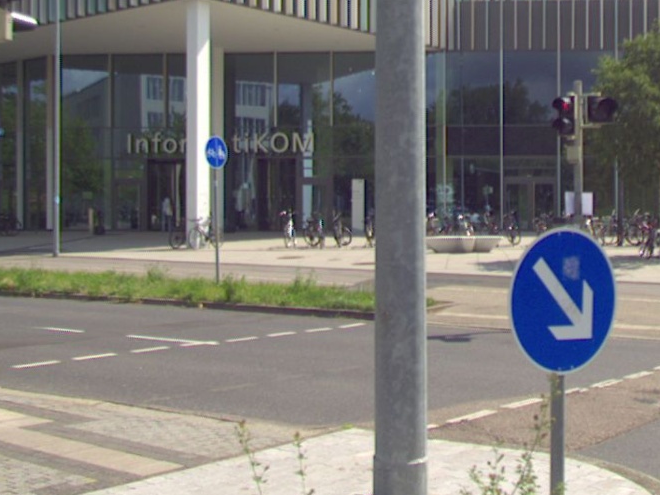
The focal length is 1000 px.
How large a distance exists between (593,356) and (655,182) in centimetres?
1353

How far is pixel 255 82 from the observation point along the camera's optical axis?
5020cm

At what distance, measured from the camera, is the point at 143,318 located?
652 inches

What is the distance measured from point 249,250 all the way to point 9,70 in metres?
15.5

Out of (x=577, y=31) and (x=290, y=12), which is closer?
(x=290, y=12)

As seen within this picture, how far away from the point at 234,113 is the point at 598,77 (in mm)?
23948

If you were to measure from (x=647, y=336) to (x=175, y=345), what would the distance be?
627 cm

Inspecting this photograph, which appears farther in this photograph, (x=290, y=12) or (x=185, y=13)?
(x=290, y=12)

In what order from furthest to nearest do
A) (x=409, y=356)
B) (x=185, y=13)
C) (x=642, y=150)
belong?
1. (x=185, y=13)
2. (x=642, y=150)
3. (x=409, y=356)

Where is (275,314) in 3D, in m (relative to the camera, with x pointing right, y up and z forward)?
(-0.84, -1.03, 16.00)

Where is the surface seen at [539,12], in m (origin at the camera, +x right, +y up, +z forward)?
(10.58, 11.53, 49.13)

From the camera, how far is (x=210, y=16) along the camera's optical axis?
33.9 metres

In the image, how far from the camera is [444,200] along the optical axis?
143ft

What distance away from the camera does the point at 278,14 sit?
3524cm

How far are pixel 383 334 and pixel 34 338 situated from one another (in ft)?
15.3

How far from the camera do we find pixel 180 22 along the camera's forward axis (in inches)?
1384

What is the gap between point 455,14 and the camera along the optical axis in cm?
4365

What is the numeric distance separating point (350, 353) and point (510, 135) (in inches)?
1296

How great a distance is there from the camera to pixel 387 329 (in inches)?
571

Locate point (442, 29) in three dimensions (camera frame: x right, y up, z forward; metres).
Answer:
(4.96, 9.23, 42.85)

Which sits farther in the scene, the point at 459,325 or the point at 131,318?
the point at 131,318

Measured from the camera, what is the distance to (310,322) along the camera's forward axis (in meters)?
15.3

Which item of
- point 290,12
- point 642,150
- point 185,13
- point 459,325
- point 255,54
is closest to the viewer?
point 459,325
